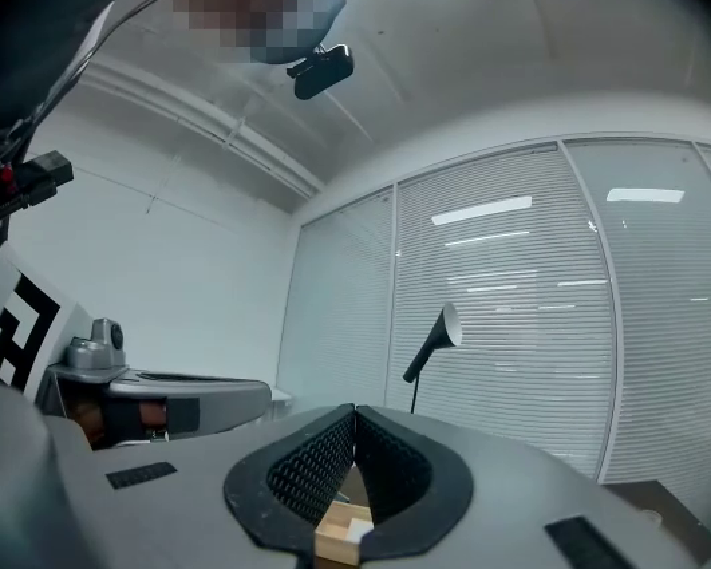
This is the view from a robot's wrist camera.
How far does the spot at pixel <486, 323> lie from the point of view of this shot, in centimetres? roughly 80.7 cm
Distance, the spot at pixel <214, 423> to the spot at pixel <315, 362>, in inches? roughly 53.8 in
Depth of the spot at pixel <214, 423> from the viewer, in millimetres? roughly 86 mm
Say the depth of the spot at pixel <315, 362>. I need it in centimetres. roughly 135.3 cm
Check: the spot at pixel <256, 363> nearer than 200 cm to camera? yes
